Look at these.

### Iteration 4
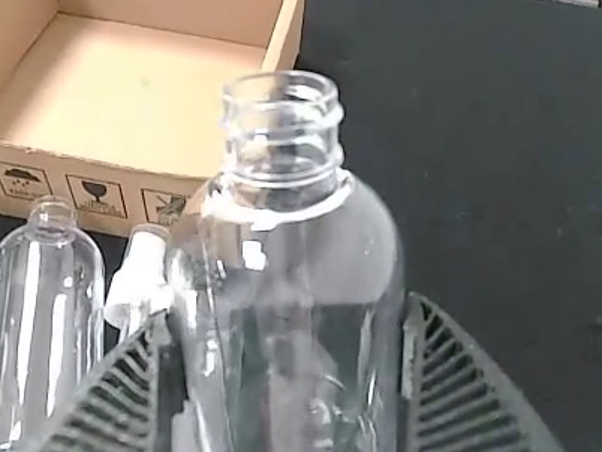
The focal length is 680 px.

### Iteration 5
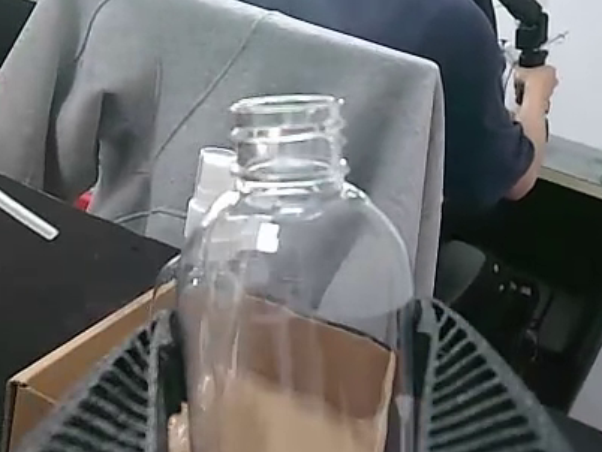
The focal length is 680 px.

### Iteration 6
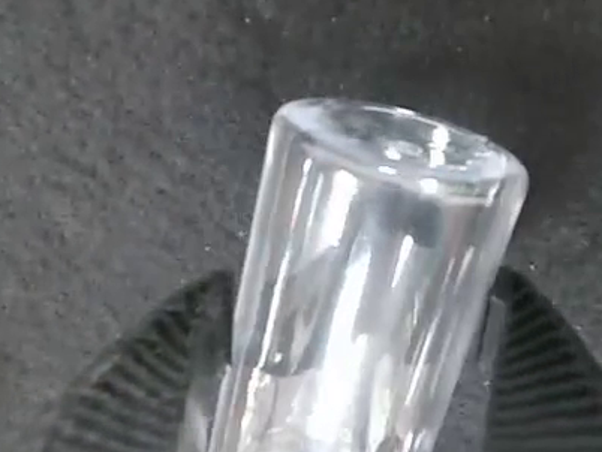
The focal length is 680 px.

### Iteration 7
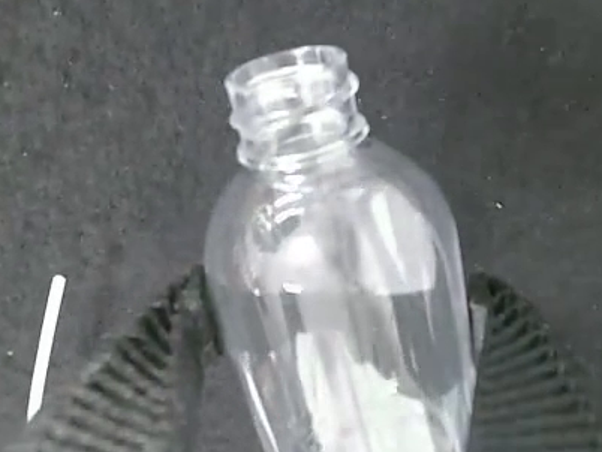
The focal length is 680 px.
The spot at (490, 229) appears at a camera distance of 192 mm.
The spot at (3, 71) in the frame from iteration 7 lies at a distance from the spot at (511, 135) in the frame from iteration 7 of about 139 mm.
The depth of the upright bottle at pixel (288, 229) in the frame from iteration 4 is 108 mm.
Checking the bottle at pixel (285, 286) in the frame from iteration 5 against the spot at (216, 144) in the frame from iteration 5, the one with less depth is the bottle at pixel (285, 286) in the frame from iteration 5.
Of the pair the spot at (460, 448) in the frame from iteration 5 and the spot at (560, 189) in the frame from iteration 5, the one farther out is the spot at (560, 189) in the frame from iteration 5.
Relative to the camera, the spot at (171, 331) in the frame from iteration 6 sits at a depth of 113 mm.
